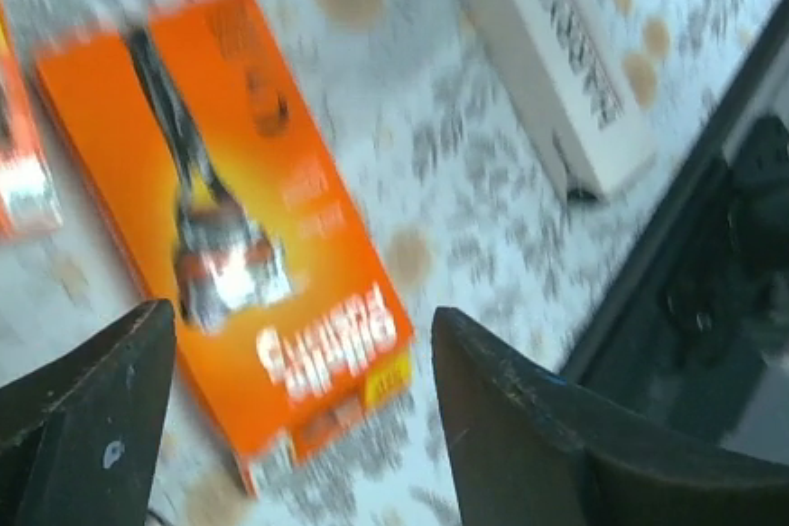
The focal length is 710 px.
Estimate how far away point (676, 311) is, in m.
0.447
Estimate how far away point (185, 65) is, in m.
0.287
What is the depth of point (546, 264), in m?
0.404
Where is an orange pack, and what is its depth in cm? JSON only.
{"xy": [183, 114], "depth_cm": 28.5}
